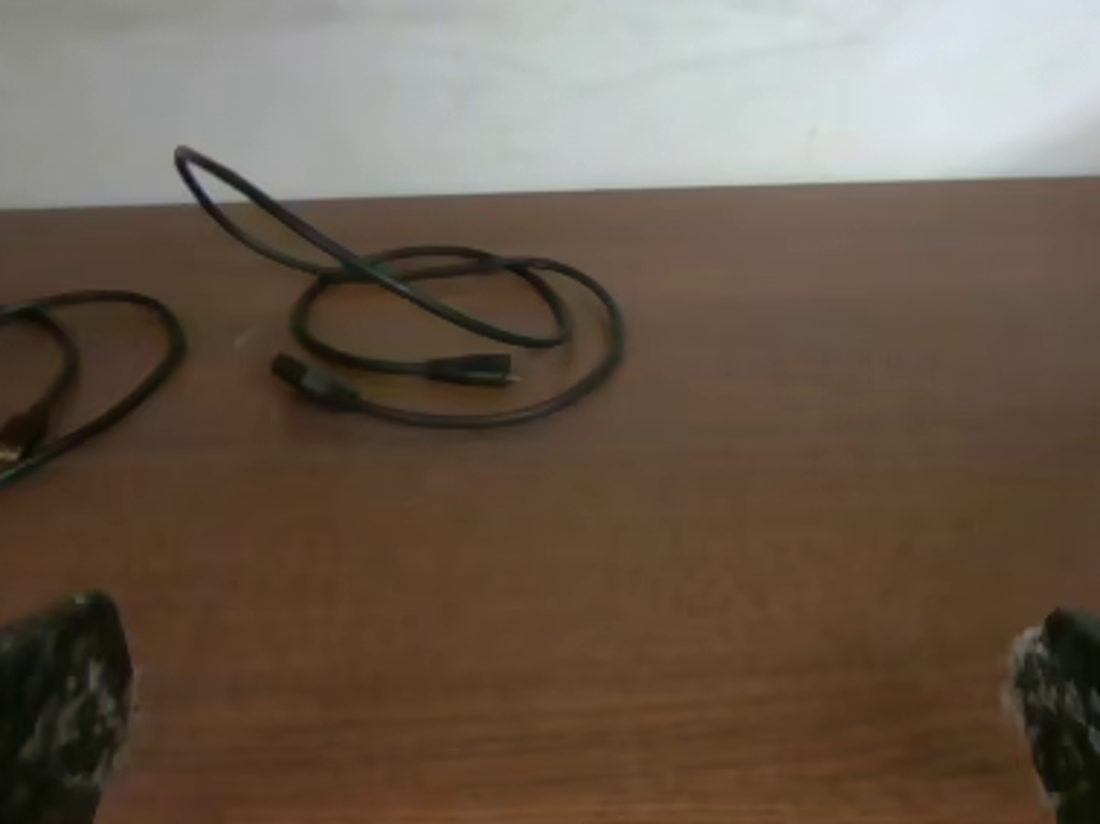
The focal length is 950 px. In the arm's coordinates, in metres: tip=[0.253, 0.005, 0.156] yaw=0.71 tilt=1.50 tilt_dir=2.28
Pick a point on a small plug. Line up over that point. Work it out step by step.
Small plug: at (483, 369)
Going straight down, the gripper lands: below the image
Error right in the image ≈ -0.059 m
Error up in the image ≈ 0.304 m
Image right, in the arm's axes = (cos(yaw), sin(yaw)) = (cos(0.71), sin(0.71)) = (0.758, 0.652)
Image up, in the arm's axes = (-sin(yaw), cos(yaw)) = (-0.652, 0.758)
Move = error right * image right + error up * image up = -0.059 * (0.758, 0.652) + 0.304 * (-0.652, 0.758) = (-0.243, 0.192) m
New position = tip + move = (0.253, 0.005) + (-0.243, 0.192) = (0.010, 0.197) m
Length of the move = sqrt((-0.243)^2 + 0.192^2) = 0.310 m
Lined up to begin with (within 0.02 m)? 0.310 >= 0.02, so no
